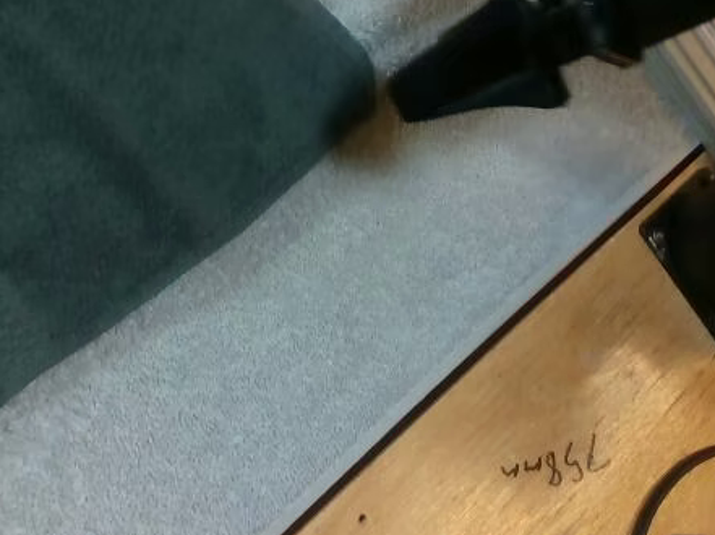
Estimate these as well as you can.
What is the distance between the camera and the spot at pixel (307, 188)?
Depth: 46.5 cm.
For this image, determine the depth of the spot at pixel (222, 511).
That's 40.8 cm.
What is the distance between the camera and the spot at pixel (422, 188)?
Estimated at 49.7 cm.
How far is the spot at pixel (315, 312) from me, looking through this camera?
About 45.2 cm from the camera.
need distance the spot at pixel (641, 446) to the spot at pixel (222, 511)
Around 23.4 cm, point to point.
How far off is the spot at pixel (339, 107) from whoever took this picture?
Approximately 48.3 cm.
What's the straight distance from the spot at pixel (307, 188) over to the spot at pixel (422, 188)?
roughly 6.5 cm
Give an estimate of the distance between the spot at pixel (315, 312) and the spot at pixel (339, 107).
10.4 cm
